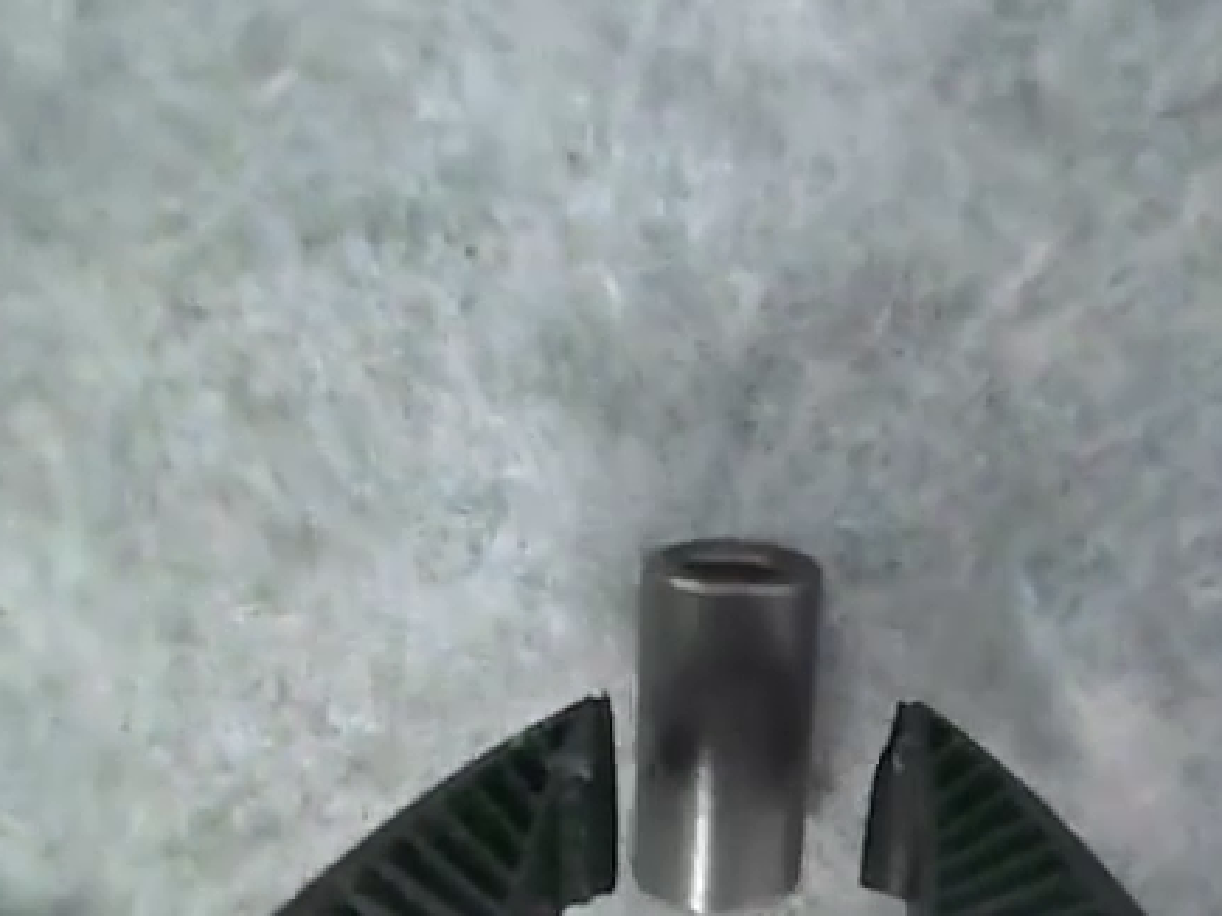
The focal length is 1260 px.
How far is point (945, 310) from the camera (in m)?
0.125
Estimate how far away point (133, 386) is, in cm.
13.0
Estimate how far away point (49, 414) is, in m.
0.131
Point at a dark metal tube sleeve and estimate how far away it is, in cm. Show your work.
Pixel: (726, 723)
Edge pixels: (717, 912), (732, 541)
Size in pixels = sqrt((732 - 717)^2 + (912 - 541)^2) = 371 px
Actual size: about 3.6 cm
Distance from the camera = focal length * actual size / size in pixels = 1260 * 3.6 / 371 = 12.2 cm
